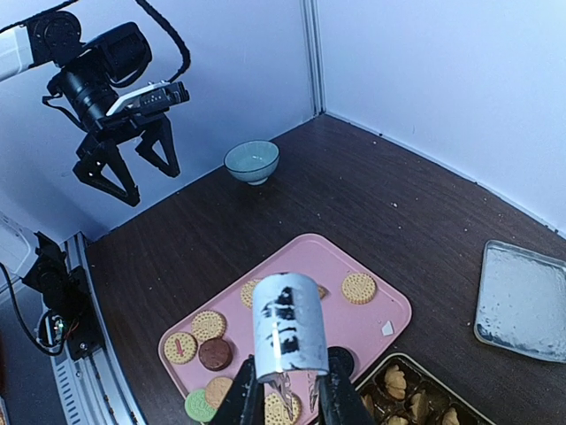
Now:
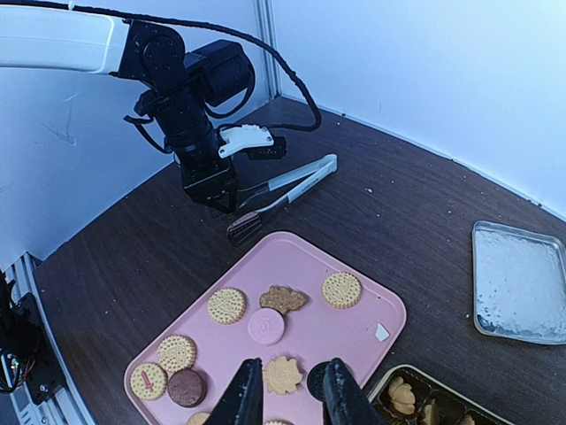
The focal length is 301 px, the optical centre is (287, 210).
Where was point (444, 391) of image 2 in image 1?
[433, 382]
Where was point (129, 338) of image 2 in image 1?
[168, 311]
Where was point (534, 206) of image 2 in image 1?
[550, 232]
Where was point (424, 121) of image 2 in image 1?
[453, 145]
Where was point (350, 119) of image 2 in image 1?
[386, 139]
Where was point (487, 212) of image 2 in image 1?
[502, 232]
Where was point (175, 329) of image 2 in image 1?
[210, 306]
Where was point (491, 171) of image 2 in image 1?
[511, 195]
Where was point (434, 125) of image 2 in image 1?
[461, 149]
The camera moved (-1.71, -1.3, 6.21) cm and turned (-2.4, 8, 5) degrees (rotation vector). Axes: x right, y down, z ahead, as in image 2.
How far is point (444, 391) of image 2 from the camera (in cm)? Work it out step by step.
Match in image 1: (433, 382)
Lens distortion: too large to triangulate
Depth ≈ 22.2 cm
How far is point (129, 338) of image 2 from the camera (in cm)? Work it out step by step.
Match in image 1: (168, 311)
Lens distortion: too large to triangulate
Depth ≈ 33.5 cm
